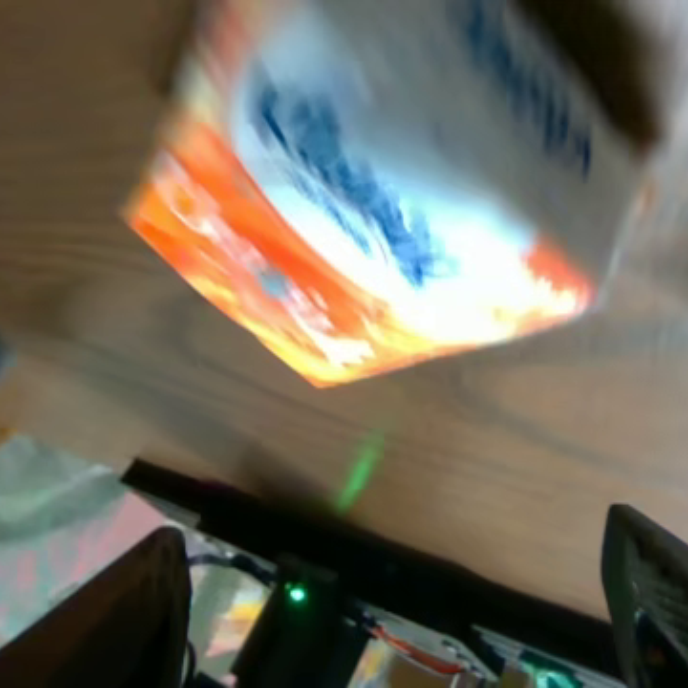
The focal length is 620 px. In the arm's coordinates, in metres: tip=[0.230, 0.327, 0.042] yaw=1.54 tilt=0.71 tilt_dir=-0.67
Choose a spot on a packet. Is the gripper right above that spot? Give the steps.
Packet: at (390, 140)
Where the gripper would land: (513, 302)
Error right in the picture ≈ -0.013 m
Error up in the picture ≈ 0.057 m
Picture right, in the arm's axes = (cos(yaw), sin(yaw)) = (cos(1.54), sin(1.54)) = (0.031, 1.000)
Picture up, in the arm's axes = (-sin(yaw), cos(yaw)) = (-1.000, 0.031)
Move = error right * picture right + error up * picture up = -0.013 * (0.031, 1.000) + 0.057 * (-1.000, 0.031) = (-0.057, -0.011) m
Target = tip + move = (0.230, 0.327) + (-0.057, -0.011) = (0.173, 0.316) m
Length of the move = sqrt((-0.057)^2 + (-0.011)^2) = 0.058 m
Lined up (within 0.02 m)? 0.058 >= 0.02, so no
